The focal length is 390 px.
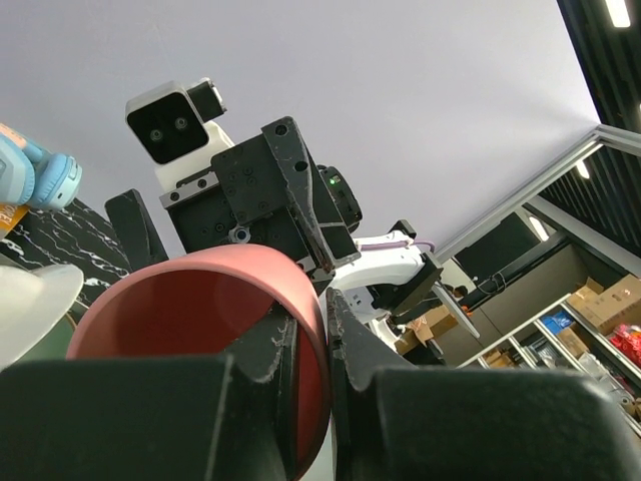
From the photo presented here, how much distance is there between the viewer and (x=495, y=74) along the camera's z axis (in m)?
0.805

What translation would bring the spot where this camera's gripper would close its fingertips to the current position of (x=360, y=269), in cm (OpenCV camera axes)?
(4.6, 0.9, 30.4)

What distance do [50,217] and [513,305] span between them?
15.155ft

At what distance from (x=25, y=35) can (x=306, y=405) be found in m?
0.829

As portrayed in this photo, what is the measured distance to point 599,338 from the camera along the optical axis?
11.145 ft

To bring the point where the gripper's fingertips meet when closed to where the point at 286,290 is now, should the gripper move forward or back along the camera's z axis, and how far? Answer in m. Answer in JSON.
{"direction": "back", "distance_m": 0.031}

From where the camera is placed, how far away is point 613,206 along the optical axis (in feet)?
12.047

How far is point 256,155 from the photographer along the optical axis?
0.250 metres

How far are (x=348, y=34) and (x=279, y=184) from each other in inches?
23.70

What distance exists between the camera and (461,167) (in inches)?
35.52

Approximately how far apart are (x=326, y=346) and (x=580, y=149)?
1.022 m

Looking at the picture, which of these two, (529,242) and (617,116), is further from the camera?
(617,116)

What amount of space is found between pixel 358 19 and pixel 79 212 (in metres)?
0.632

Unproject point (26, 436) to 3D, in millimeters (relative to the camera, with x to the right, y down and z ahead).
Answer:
(-23, 15, 30)

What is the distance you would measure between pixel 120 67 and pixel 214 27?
0.608 ft

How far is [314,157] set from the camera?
0.836 meters

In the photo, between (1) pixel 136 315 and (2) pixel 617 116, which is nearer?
(1) pixel 136 315

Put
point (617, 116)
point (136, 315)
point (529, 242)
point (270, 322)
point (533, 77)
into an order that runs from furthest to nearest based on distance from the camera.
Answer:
point (617, 116)
point (529, 242)
point (533, 77)
point (136, 315)
point (270, 322)

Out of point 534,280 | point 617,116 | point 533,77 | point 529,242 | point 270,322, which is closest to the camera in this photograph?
point 270,322

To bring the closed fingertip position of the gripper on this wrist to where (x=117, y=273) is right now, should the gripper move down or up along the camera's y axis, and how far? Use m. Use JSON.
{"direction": "down", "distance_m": 0.033}

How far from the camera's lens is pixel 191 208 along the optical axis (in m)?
0.264

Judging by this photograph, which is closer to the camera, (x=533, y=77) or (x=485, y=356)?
(x=533, y=77)

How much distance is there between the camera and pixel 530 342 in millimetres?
3982

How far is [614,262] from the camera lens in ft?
12.483

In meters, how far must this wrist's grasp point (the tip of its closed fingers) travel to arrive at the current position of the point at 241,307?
0.050

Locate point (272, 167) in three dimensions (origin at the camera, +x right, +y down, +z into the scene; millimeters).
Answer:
(-31, -49, 249)

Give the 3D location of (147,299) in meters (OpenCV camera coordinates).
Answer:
(-0.064, 0.020, 0.142)
